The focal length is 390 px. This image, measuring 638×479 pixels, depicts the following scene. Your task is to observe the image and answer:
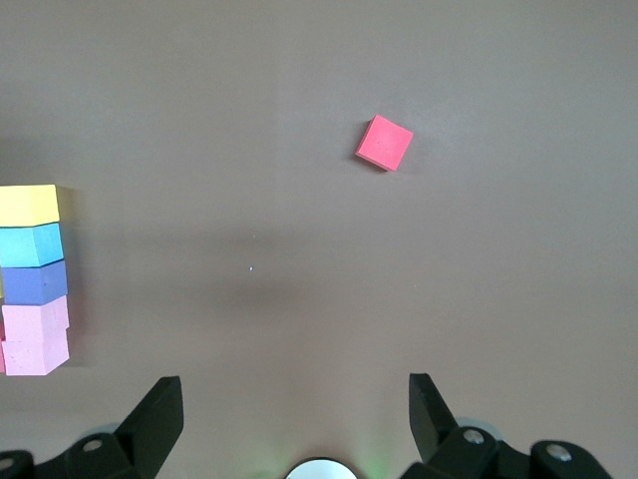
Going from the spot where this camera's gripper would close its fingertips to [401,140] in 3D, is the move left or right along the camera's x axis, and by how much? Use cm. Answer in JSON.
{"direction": "right", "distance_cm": 12.5}

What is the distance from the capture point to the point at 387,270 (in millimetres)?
645

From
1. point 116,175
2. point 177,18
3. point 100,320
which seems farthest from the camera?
point 100,320

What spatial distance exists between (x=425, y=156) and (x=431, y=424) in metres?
0.546

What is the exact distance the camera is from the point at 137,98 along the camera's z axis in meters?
0.599

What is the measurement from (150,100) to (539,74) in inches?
23.83

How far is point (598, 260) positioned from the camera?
63.8cm

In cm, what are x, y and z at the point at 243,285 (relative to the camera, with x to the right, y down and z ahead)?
(-13.1, 7.6, 65.2)

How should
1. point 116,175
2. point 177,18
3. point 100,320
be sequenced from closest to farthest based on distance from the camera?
point 177,18
point 116,175
point 100,320

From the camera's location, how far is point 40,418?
0.701 metres

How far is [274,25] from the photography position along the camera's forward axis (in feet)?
1.898

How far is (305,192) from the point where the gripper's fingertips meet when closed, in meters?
0.480

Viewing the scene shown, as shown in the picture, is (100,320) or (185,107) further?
(100,320)

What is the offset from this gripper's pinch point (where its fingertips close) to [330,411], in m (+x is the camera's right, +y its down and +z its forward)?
(0.027, 0.247, 0.527)

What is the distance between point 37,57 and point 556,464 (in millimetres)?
778

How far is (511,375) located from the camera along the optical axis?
67.6 cm

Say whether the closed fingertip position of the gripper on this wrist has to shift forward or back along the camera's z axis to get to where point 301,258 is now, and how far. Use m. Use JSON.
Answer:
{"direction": "forward", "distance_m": 0.479}

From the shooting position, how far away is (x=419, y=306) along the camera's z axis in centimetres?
65.5

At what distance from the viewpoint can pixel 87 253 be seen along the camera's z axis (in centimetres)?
64.5

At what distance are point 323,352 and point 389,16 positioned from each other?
0.549m

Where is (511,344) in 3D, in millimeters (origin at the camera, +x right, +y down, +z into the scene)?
(331, 180, 666)

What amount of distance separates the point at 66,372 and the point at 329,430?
1.588ft

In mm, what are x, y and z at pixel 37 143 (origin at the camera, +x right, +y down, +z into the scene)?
(-456, -157, 613)

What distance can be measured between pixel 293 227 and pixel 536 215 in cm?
39.8

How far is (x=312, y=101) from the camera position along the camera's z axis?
59.8 centimetres

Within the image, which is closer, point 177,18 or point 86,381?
point 177,18
